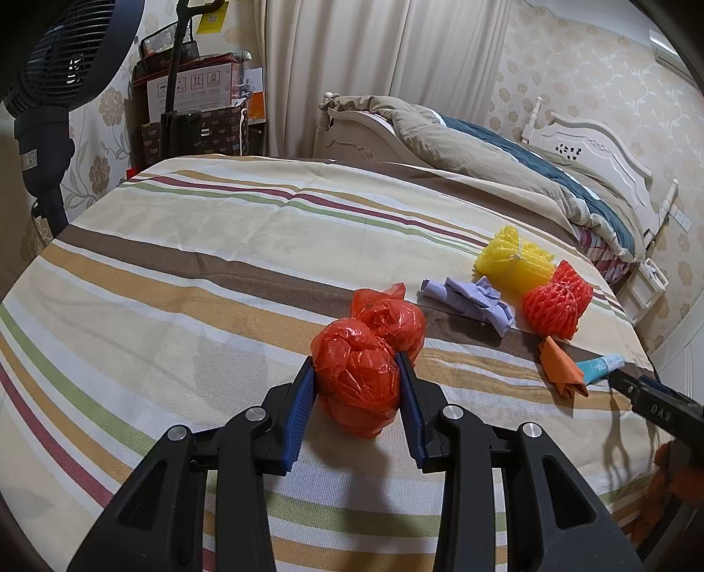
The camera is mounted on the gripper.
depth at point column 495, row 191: 358 mm
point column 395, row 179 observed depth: 350 mm
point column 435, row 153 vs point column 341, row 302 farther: Point column 435, row 153
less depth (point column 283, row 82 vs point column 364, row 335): Point column 364, row 335
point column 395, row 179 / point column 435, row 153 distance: 313 mm
